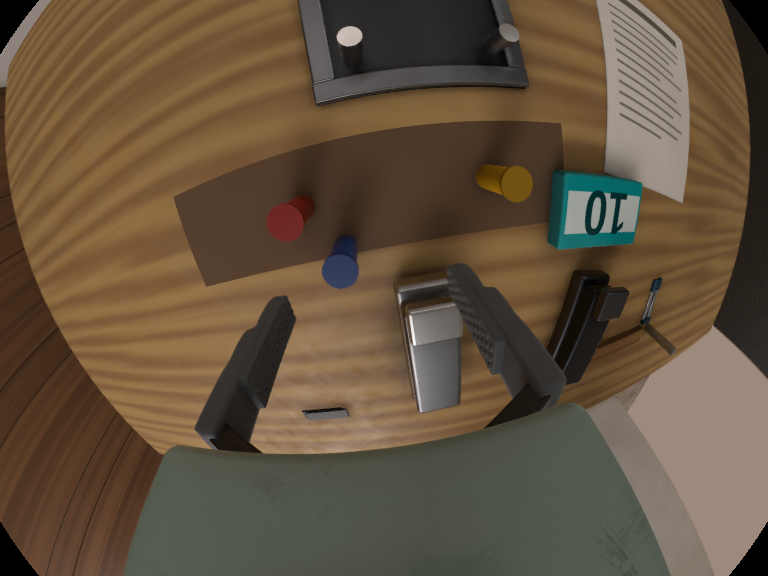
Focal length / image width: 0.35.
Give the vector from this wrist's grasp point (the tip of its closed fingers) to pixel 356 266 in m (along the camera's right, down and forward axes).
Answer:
(-0.011, -0.017, 0.050)

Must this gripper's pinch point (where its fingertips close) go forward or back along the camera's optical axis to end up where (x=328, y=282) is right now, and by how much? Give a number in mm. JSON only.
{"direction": "forward", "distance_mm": 54}

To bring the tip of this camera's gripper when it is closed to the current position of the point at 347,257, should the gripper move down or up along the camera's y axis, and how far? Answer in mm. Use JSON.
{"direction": "up", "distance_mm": 23}

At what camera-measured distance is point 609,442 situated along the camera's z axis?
1.37 m

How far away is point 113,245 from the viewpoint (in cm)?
20.6

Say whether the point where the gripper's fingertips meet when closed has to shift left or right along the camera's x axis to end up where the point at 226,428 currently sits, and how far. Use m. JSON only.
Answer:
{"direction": "left", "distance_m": 0.038}

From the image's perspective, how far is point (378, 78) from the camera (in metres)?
0.16

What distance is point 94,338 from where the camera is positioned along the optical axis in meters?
0.27

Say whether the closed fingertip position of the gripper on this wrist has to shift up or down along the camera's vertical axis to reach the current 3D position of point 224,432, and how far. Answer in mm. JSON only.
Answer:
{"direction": "down", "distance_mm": 39}

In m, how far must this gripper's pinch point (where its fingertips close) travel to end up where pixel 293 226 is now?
0.07

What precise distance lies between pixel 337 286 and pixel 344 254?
2.4cm

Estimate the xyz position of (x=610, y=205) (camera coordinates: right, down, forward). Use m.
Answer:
(0.230, -0.084, 0.198)

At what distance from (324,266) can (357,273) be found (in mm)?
23

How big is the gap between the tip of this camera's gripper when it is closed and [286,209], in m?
0.08

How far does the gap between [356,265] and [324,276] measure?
0.02m

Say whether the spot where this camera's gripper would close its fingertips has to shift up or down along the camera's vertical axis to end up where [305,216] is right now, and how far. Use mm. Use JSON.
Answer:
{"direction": "up", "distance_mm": 53}

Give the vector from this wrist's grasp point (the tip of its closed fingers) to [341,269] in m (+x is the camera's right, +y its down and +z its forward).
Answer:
(-0.021, -0.016, 0.050)

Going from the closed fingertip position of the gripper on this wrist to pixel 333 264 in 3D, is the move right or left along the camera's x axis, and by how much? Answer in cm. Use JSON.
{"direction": "left", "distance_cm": 2.6}

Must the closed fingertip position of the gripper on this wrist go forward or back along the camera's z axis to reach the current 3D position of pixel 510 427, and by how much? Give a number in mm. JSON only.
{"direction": "back", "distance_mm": 98}

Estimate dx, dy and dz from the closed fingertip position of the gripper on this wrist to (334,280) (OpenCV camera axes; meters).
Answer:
(-0.027, -0.008, 0.054)
